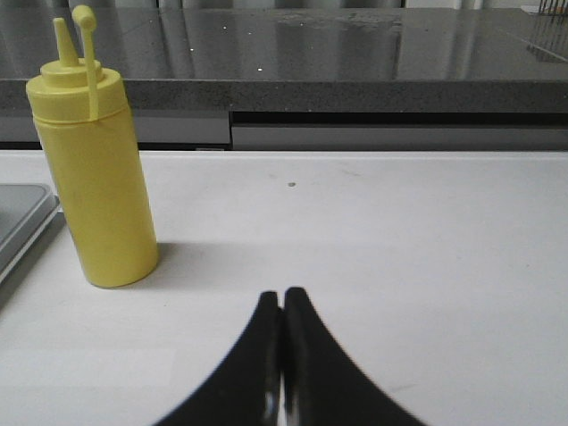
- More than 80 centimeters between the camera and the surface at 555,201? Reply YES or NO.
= NO
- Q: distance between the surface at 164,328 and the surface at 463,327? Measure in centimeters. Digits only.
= 21.8
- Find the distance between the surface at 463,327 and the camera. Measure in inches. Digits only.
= 12.8
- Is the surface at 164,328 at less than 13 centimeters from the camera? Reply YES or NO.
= NO
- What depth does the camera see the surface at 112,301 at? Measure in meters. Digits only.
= 0.348
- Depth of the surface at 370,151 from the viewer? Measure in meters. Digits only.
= 0.584
